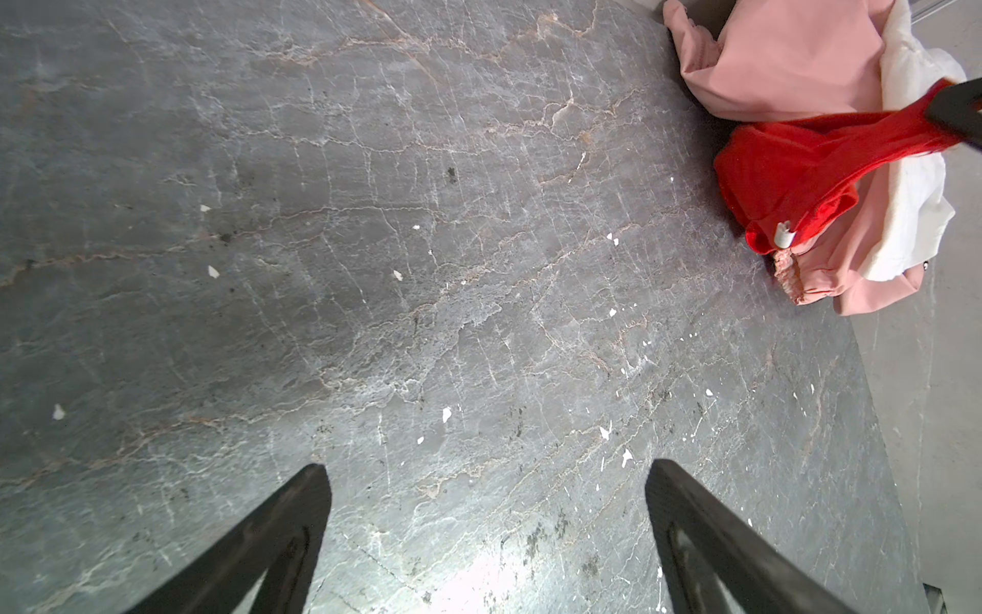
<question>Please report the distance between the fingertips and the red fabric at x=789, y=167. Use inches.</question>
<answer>14.1 inches</answer>
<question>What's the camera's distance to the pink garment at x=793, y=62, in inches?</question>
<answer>12.3 inches</answer>
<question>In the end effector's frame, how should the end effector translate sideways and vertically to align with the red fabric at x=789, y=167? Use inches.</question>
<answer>10.2 inches to the right, 1.8 inches up</answer>
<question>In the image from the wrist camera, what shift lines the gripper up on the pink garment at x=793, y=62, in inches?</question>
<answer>11.0 inches to the right, 4.8 inches up</answer>
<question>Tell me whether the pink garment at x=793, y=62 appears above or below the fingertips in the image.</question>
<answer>above</answer>
